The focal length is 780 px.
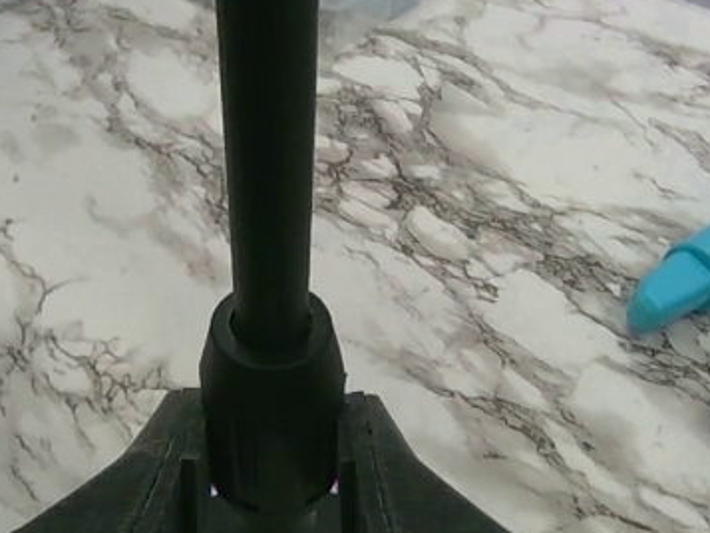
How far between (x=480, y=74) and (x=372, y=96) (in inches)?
2.87

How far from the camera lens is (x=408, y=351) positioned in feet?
1.038

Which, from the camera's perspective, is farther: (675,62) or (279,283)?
(675,62)

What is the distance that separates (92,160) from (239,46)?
331mm

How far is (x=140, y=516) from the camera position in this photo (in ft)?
0.281

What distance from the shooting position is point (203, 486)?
11.2 centimetres

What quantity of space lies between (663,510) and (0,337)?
0.258 metres

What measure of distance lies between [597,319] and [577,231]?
0.057 metres

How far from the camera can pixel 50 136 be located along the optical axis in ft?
1.336

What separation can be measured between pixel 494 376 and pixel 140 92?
10.40 inches

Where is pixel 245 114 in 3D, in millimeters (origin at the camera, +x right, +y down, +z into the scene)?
(-13, -18, 93)

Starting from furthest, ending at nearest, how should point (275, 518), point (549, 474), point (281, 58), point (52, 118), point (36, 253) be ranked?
1. point (52, 118)
2. point (36, 253)
3. point (549, 474)
4. point (275, 518)
5. point (281, 58)

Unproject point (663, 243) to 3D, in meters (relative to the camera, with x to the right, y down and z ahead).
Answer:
(0.146, -0.010, 0.379)

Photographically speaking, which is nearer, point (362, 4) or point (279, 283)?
point (279, 283)

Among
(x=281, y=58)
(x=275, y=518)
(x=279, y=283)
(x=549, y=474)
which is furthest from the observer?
(x=549, y=474)

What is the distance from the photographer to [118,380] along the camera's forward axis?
293mm

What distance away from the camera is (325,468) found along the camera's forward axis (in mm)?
132

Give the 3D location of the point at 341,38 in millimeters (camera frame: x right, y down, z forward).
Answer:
(-9, -141, 495)

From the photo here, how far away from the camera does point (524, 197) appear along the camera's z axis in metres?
0.398

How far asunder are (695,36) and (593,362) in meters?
0.327

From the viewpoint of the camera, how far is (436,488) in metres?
0.096

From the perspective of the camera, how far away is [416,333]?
0.324 meters

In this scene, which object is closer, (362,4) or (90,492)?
(90,492)
